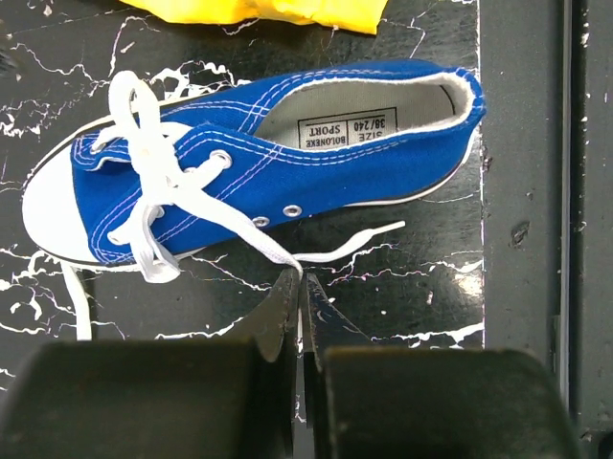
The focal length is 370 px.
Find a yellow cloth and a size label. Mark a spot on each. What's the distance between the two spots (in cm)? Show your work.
Yellow cloth: at (354, 14), depth ~ 18.3 cm
Size label: at (337, 131), depth ~ 18.6 cm
Difference in the image plane ~ 5.8 cm
Depth difference = 18.6 - 18.3 = 0.3 cm
Total distance = sqrt(difference in the image plane**2 + depth difference**2) = sqrt(5.8**2 + 0.3**2) = 5.8 cm
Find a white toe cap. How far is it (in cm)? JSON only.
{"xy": [52, 219], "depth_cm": 20.7}
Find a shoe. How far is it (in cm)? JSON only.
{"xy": [156, 182], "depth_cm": 15.1}
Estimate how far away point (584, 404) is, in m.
0.19
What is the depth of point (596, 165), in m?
0.17
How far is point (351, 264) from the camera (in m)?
0.21
